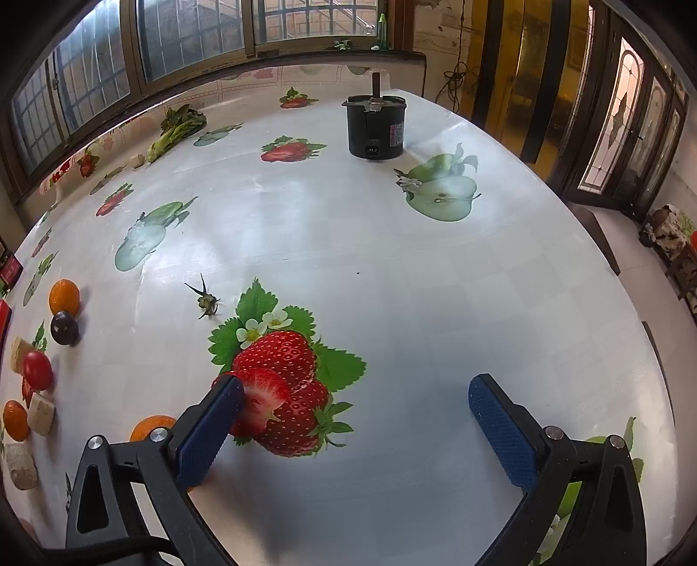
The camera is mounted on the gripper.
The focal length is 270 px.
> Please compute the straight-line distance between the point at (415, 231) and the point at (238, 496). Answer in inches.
Approx. 7.2in
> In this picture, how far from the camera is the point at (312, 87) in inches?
Approx. 16.5in
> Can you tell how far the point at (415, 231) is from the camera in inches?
Approx. 6.9in
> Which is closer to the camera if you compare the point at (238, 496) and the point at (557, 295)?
The point at (238, 496)
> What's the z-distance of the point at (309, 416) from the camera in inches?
Approx. 4.2in
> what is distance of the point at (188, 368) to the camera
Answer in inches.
Approx. 4.6in
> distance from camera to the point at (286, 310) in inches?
Approx. 5.4in
